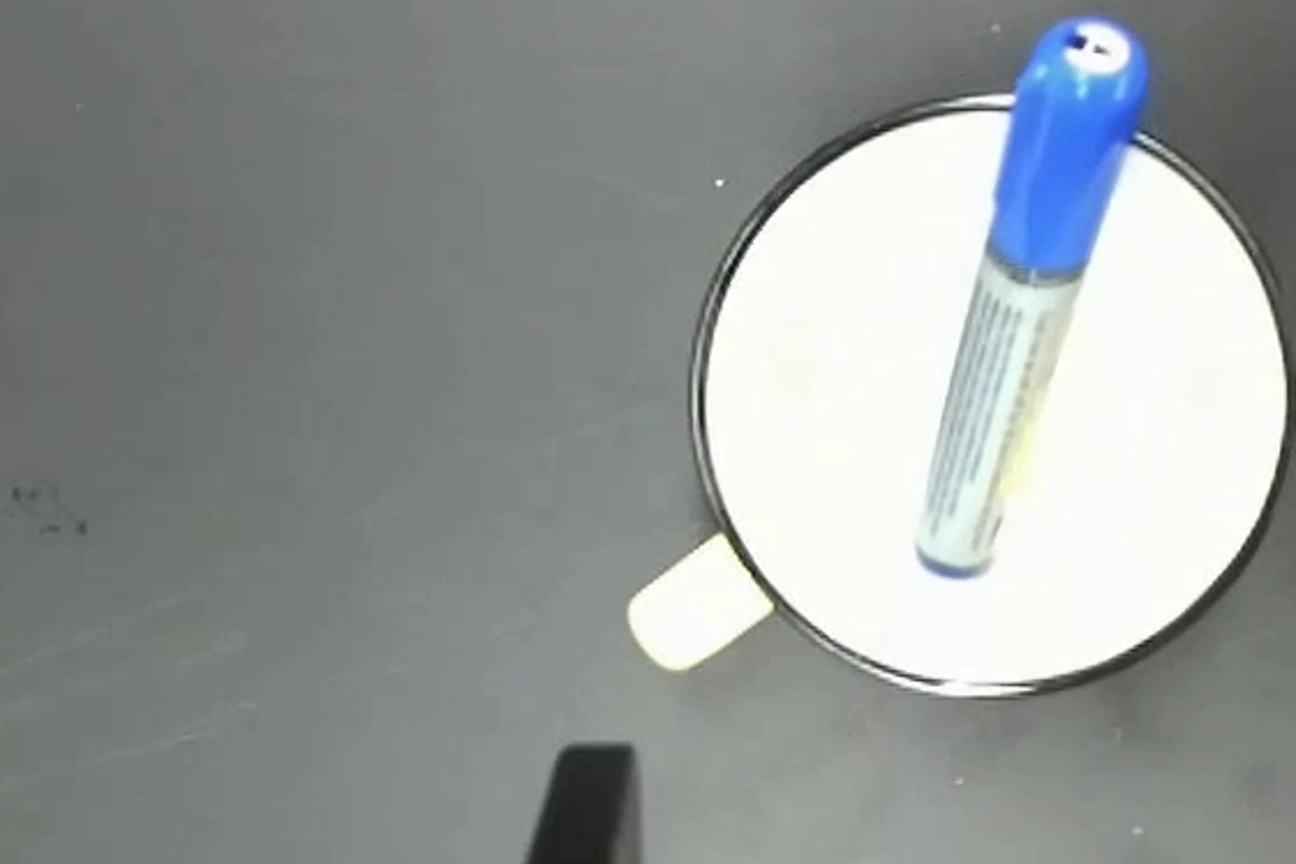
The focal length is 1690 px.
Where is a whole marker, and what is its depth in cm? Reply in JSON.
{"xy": [1082, 91], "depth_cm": 23.5}
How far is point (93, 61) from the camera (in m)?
0.364
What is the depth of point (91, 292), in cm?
37.5
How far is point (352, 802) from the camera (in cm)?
38.9
